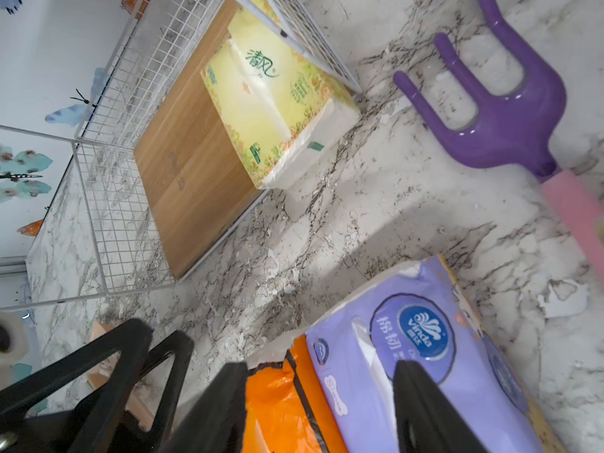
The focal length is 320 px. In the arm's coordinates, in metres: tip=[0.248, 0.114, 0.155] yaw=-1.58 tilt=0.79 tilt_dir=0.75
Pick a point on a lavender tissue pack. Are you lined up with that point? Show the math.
Lavender tissue pack: at (409, 317)
Where the gripper would land, going straight down: (410, 317)
Offset right in the picture ≈ -0.001 m
Offset up in the picture ≈ 0.000 m
Picture right, in the arm's axes = (cos(yaw), sin(yaw)) = (cos(-1.58), sin(-1.58)) = (-0.009, -1.000)
Picture up, in the arm's axes = (-sin(yaw), cos(yaw)) = (1.000, -0.009)
Move = offset right × picture right + offset up × picture up = -0.001 × (-0.009, -1.000) + 0.000 × (1.000, -0.009) = (0.000, 0.001) m
Goal = tip + move = (0.248, 0.114) + (0.000, 0.001) = (0.248, 0.115) m
Distance to move = √(0.000² + 0.001²) = 0.001 m
Lined up (within 0.02 m)? 0.001 < 0.02, so yes
